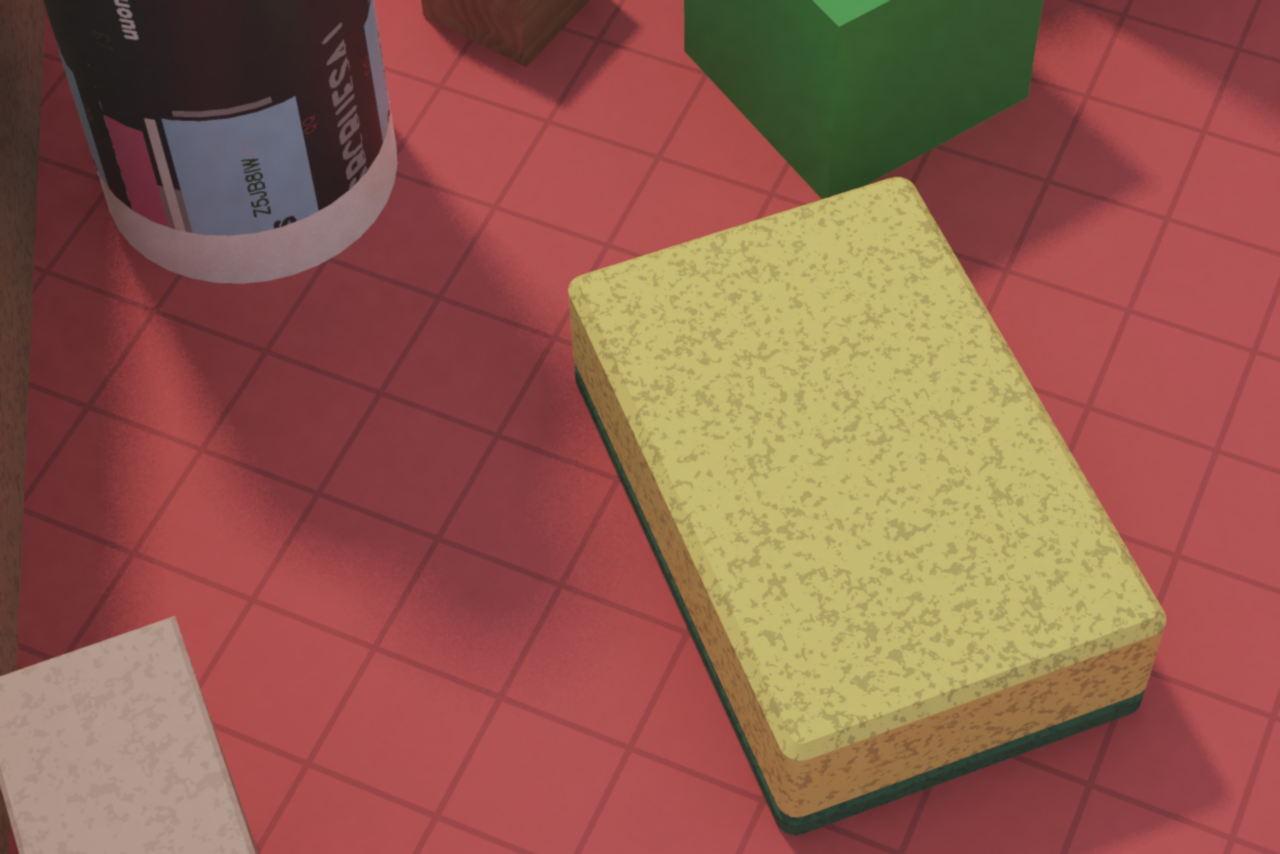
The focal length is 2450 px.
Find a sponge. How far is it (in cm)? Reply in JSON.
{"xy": [859, 504], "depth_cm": 41.3}
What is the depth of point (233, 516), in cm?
45.1
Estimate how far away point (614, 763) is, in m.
0.420
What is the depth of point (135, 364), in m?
0.471
